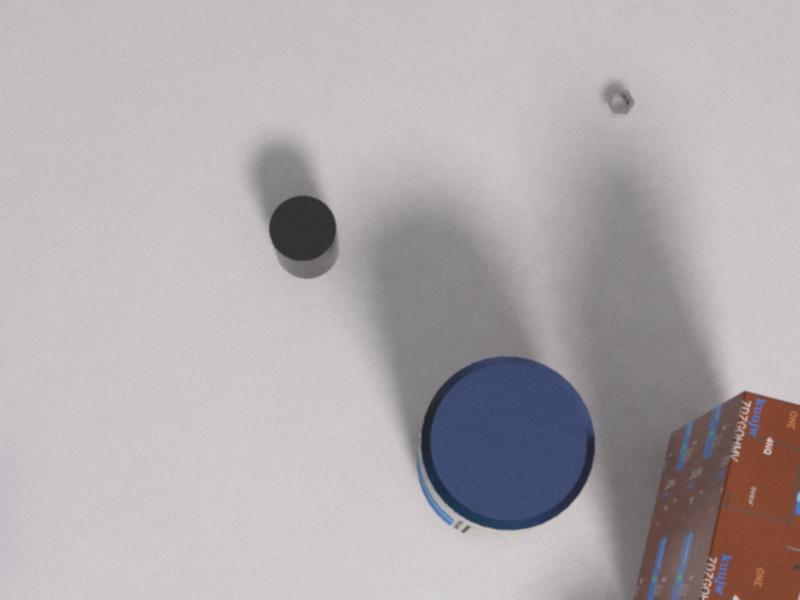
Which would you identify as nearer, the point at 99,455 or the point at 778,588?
the point at 778,588

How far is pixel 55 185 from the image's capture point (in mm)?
776

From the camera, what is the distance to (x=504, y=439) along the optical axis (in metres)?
0.643

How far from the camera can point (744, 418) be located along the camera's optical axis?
23.33 inches

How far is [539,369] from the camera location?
0.649 m

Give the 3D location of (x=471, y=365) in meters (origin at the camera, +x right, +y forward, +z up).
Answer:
(0.031, 0.652, -0.028)

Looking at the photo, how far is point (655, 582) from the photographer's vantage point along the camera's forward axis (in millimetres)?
687

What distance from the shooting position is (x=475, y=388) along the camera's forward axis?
0.647 meters

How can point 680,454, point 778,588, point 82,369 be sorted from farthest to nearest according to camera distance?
point 82,369
point 680,454
point 778,588

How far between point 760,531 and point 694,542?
40mm

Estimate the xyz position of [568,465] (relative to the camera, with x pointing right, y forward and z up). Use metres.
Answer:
(0.071, 0.641, -0.069)

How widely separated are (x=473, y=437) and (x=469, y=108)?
0.212 metres

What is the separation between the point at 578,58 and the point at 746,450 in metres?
0.275

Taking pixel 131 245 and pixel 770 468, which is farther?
pixel 131 245

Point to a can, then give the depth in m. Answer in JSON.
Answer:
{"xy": [504, 447], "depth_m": 0.642}

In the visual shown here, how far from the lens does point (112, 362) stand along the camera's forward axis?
75.9 cm

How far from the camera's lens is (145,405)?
29.73 inches

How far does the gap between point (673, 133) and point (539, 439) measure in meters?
0.217
